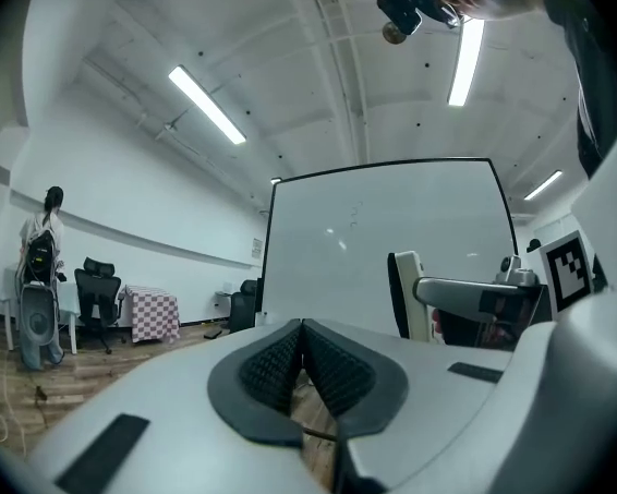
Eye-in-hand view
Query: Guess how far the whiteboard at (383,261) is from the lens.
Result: It's about 66.9 cm away.
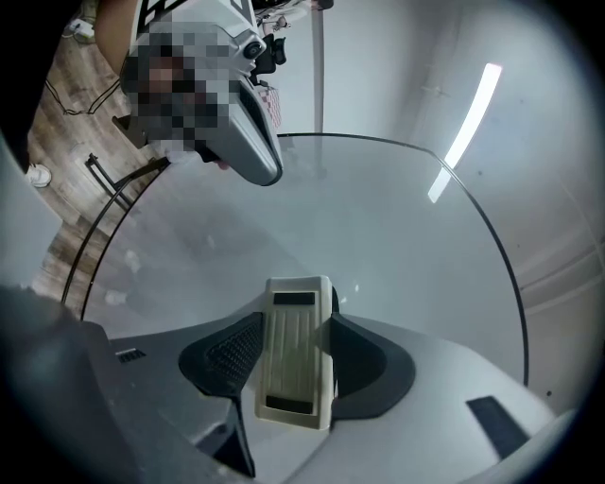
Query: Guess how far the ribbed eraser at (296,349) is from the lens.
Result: It's about 8.3 cm away.
